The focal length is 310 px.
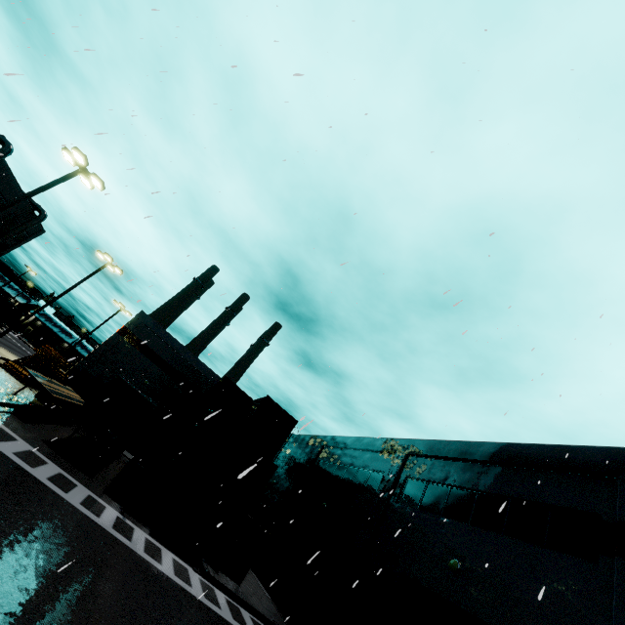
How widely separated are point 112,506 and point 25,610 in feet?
31.0

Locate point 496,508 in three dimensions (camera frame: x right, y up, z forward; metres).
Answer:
(7.41, -7.88, 12.58)

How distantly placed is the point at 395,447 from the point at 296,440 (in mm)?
16281

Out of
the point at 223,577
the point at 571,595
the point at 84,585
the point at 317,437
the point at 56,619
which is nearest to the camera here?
the point at 56,619

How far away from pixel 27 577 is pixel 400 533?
14476 mm

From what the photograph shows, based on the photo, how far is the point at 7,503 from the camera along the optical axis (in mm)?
7594

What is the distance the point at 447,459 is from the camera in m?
16.1

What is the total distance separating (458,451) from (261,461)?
11941mm

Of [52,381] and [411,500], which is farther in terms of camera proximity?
[52,381]

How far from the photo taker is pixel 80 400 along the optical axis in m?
22.2

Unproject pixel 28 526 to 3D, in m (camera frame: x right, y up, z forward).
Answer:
(-6.69, -5.06, 7.37)

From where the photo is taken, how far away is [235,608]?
42.1ft

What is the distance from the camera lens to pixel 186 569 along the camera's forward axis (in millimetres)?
12680

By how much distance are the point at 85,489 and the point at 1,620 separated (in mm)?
9341

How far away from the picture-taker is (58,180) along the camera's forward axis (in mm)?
15406

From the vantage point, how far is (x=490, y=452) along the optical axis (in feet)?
46.6

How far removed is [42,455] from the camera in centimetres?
1245

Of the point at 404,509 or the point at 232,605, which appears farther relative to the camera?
the point at 404,509

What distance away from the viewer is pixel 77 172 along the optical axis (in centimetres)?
1592

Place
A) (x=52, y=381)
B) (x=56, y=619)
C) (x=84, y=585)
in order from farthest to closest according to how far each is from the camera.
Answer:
(x=52, y=381), (x=84, y=585), (x=56, y=619)

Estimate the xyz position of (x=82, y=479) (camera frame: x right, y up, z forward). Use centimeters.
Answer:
(-996, -721, 1353)

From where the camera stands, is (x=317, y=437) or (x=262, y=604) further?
(x=317, y=437)

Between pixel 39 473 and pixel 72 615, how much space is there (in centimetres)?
684
